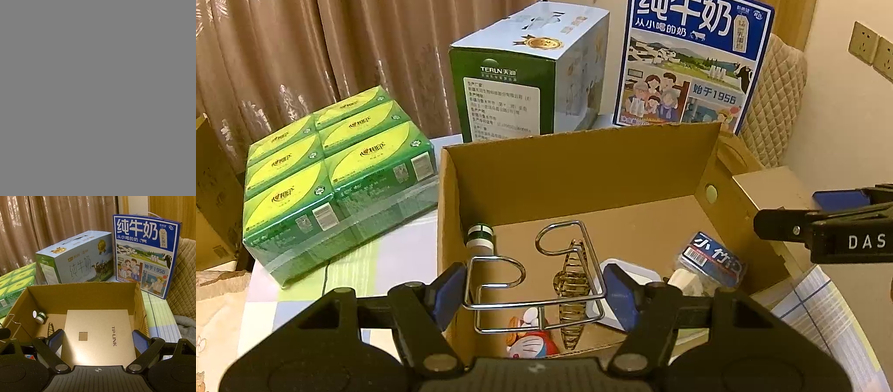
[request] Work out how far the gold router box near <98, 336> is from the camera's viewpoint. Report lengths in inches. No need to be exact. Format: JSON
[reply] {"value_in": 5}
[request] Going by depth from the camera, is the point at <91, 364> the nearer one relative to the worktop near <156, 317>? Format: JSON
[reply] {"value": true}
[request] Of the point at <96, 236> and the point at <62, 210>, which one is farther from the camera? Format: JSON
[reply] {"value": "point at <62, 210>"}
[request] What is the distance between the camera and the point at <79, 319> (inches)? No need to be exact. Format: JSON
[reply] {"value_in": 6}
[request] Which of the point at <15, 329> and the point at <75, 222> is at the greater distance from the camera? Format: JSON
[reply] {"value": "point at <75, 222>"}
[request] At what distance from the camera does the point at <191, 267> appear (inches)? No need to be exact. Format: JSON
[reply] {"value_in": 17}
[request] How far does the worktop near <156, 317> sit from the point at <79, 319> (inches)? No need to be exact. Format: JSON
[reply] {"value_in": 12}
